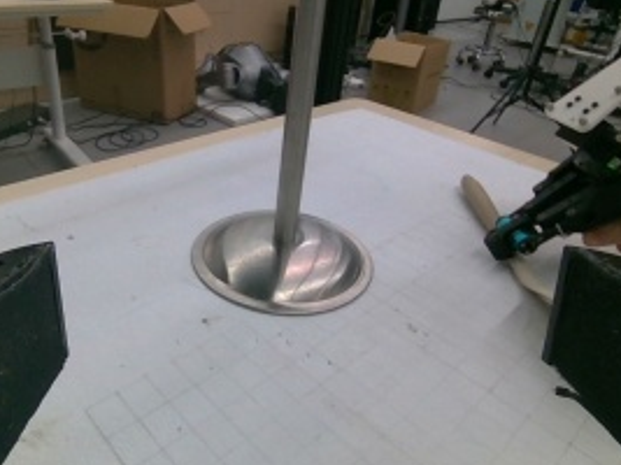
camera proximity the spot at pixel [122, 194] vs the spot at pixel [612, 89]:
the spot at pixel [612, 89]
camera depth of the spot at pixel [161, 70]:
218.1 cm
the spot at pixel [498, 342] z-depth:
36.8 cm
which nearer the spot at pixel [154, 82] or the spot at pixel [89, 261]:
the spot at pixel [89, 261]
depth of the spot at pixel [524, 94]:
301.2 cm
Euclidean the spot at pixel [122, 194]–the spot at pixel [161, 70]:
188.9 cm
